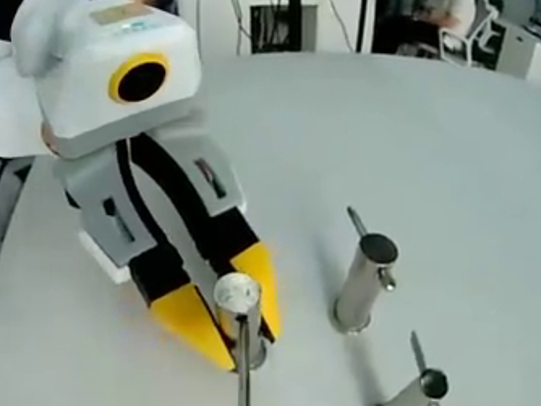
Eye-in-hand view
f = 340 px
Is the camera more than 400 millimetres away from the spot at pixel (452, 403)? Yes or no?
No.
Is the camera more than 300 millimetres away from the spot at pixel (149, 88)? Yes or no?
No.
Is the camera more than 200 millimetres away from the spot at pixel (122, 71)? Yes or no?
No.
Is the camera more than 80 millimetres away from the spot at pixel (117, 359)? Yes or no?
Yes.
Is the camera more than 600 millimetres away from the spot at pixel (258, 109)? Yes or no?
No.
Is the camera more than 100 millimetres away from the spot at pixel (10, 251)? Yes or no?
Yes.
